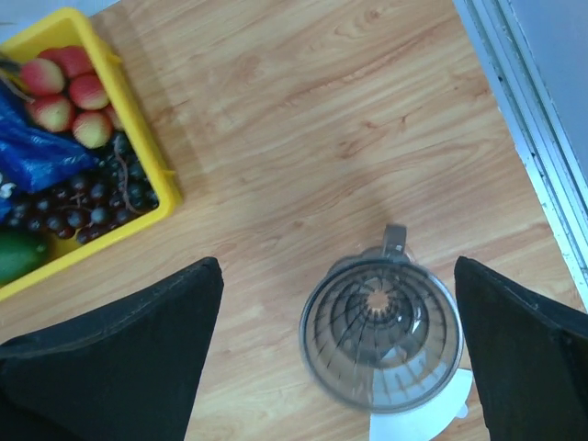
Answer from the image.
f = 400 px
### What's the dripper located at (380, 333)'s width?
Around 10.1 centimeters.

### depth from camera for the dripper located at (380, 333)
Around 30.1 centimeters.

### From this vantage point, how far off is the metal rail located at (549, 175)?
Around 45.4 centimeters.

